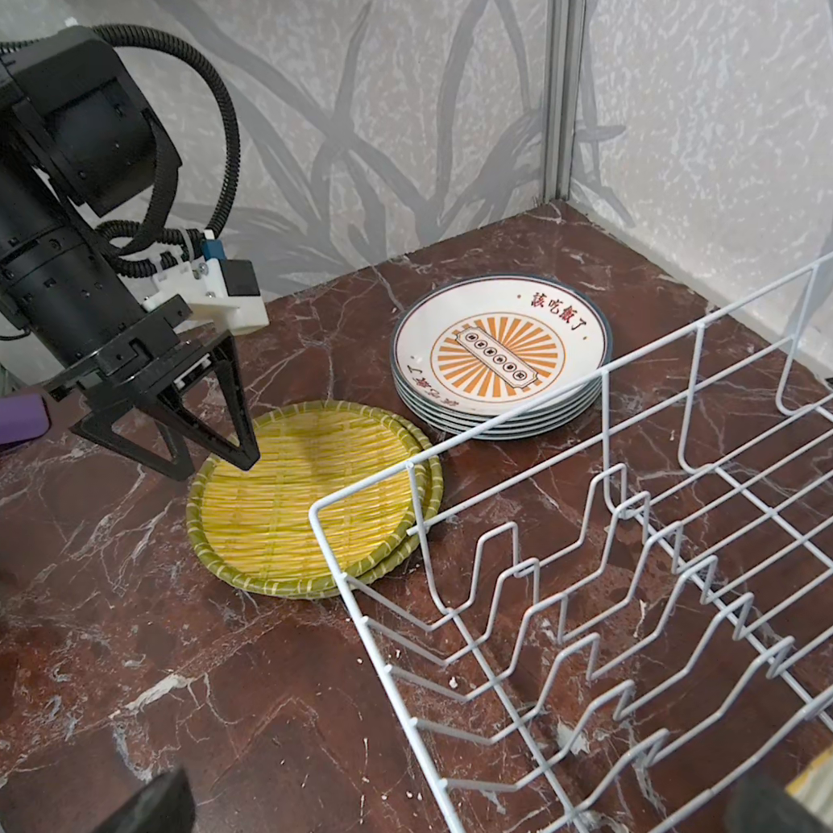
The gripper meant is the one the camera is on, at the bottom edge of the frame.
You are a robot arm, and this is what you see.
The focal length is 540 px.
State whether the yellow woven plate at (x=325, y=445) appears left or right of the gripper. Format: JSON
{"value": "left"}
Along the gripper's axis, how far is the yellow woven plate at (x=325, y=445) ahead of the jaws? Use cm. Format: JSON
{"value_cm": 36.1}
